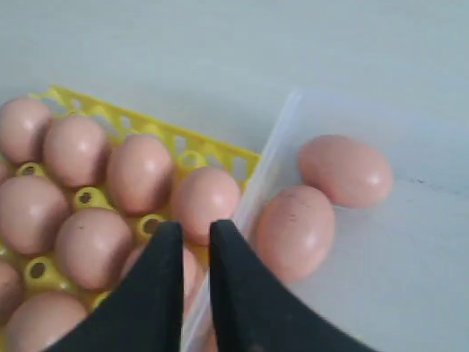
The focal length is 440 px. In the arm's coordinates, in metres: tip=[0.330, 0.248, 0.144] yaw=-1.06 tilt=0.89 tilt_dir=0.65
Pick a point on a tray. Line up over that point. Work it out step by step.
Tray: pixel (147, 123)
Going straight down, the gripper lands at: (233, 327)
Gap right in the picture: about -0.054 m
Gap up in the picture: about 0.129 m
Picture right, in the arm's axes = (cos(yaw), sin(yaw)) = (cos(-1.06), sin(-1.06)) = (0.489, -0.872)
Picture up, in the arm's axes = (-sin(yaw), cos(yaw)) = (0.872, 0.489)
Move = gap right * picture right + gap up * picture up = -0.054 * (0.489, -0.872) + 0.129 * (0.872, 0.489) = (0.086, 0.110) m
Goal = tip + move = (0.330, 0.248) + (0.086, 0.110) = (0.416, 0.358) m
Length of the move = sqrt(0.086^2 + 0.110^2) = 0.140 m
Lined up before moving (within 0.02 m)? 0.140 >= 0.02, so no
